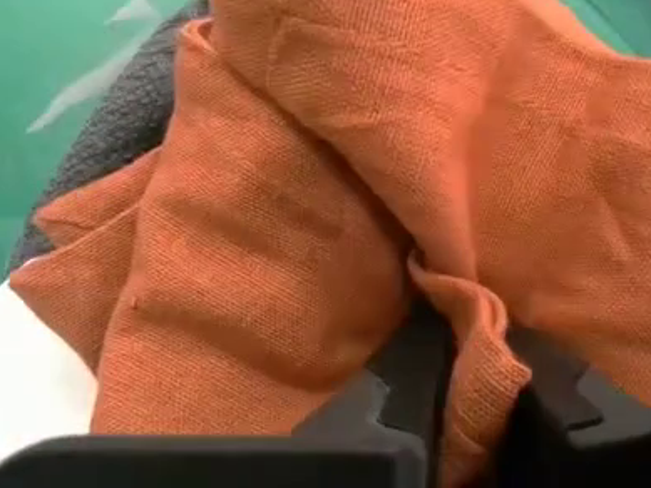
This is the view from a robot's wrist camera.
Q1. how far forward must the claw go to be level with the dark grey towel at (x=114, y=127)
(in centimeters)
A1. 3.0

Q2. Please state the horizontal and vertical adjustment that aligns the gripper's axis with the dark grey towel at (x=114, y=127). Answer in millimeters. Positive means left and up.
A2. 77, 33

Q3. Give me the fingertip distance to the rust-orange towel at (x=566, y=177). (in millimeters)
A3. 35

